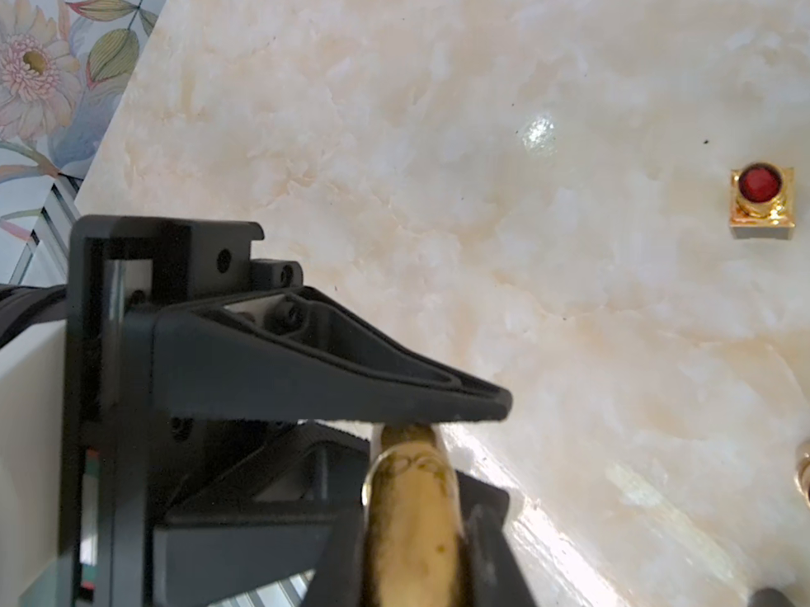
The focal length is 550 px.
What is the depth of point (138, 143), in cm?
54.6
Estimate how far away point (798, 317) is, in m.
0.24
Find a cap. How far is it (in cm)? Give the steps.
Location: (412, 573)
Edge pixels: (364, 571), (467, 565)
Apparent size = sqrt((467 - 364)^2 + (571 - 565)^2) = 103 px
Real size ≈ 1.5 cm
Distance = focal length * real size / apparent size = 550 * 1.5 / 103 = 8.0 cm
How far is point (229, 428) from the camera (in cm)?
13.6
